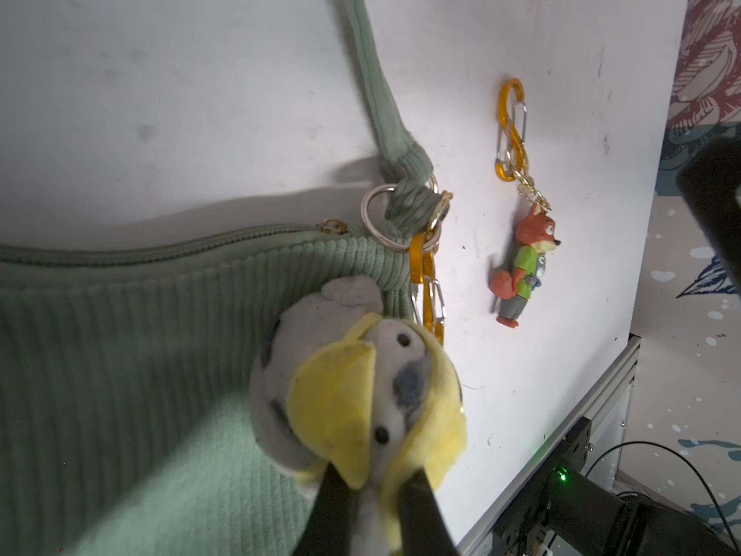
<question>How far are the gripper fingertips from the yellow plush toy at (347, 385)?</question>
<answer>About 3 centimeters from the yellow plush toy at (347, 385).</answer>
